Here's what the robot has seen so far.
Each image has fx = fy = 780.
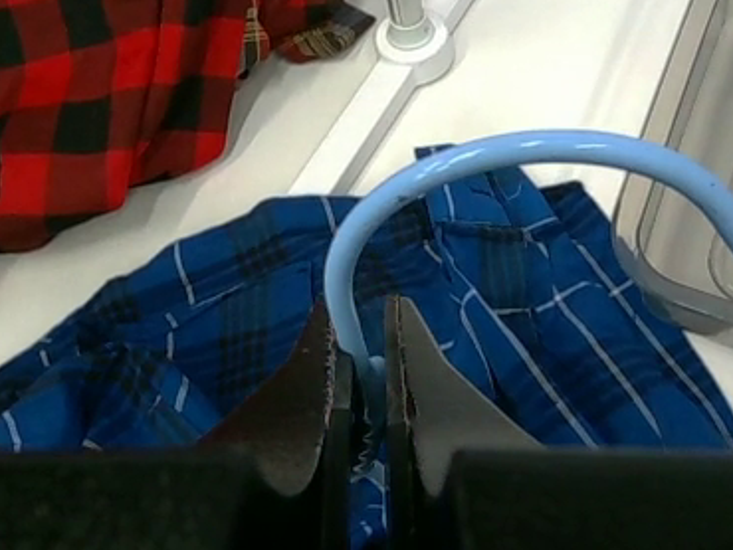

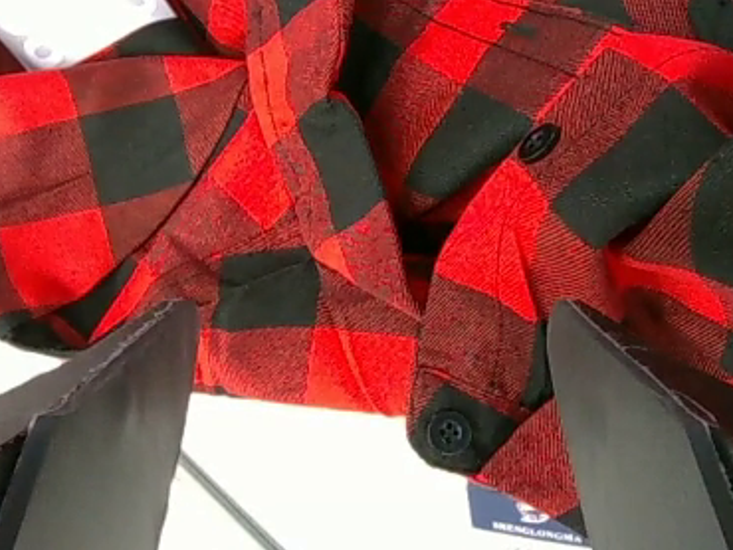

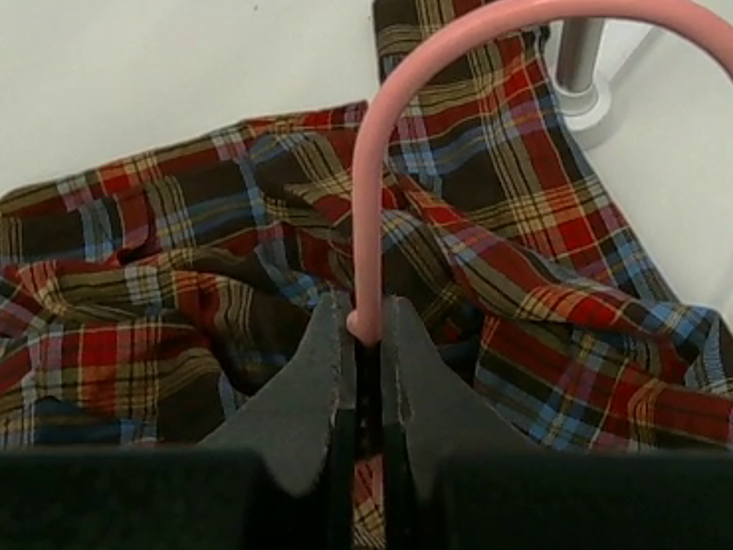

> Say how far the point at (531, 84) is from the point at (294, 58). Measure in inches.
7.2
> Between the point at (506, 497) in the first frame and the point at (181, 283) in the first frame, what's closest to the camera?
point at (506, 497) in the first frame
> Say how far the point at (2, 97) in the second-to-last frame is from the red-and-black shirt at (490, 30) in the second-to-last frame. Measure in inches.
7.0
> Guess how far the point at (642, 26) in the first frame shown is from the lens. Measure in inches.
22.7
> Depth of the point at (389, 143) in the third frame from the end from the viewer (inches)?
22.0
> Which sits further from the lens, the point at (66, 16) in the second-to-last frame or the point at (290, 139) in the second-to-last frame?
point at (66, 16) in the second-to-last frame
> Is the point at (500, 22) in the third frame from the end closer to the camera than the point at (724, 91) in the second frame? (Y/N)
N
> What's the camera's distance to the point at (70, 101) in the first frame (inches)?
20.5
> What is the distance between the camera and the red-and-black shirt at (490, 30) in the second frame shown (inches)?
9.7
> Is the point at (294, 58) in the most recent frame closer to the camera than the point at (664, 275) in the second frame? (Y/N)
N
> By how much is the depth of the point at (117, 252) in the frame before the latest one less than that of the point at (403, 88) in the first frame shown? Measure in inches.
10.5
